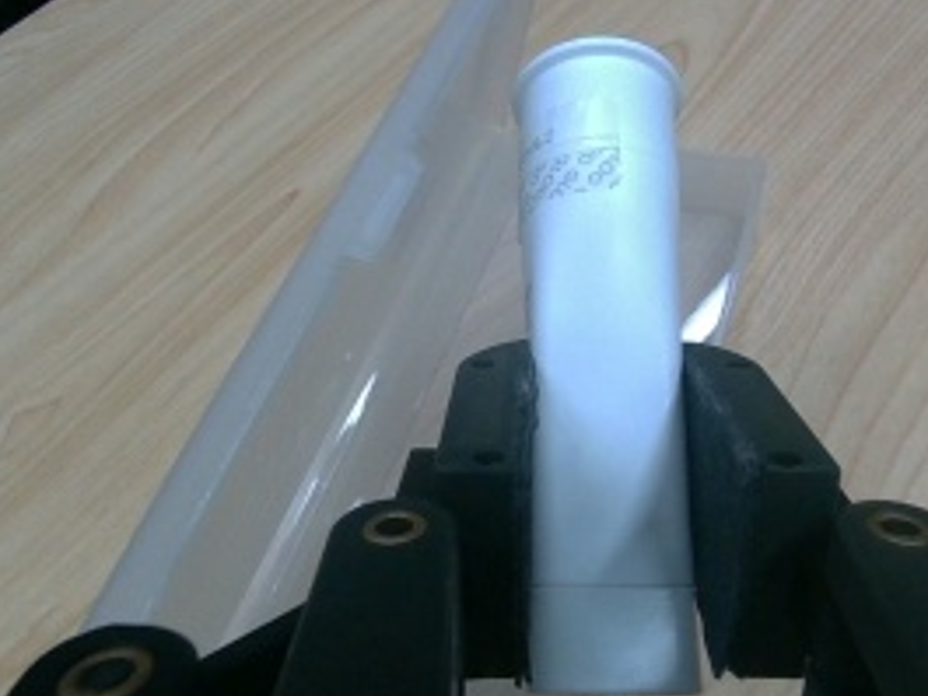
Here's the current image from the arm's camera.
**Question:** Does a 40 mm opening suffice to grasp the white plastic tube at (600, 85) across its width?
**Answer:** yes

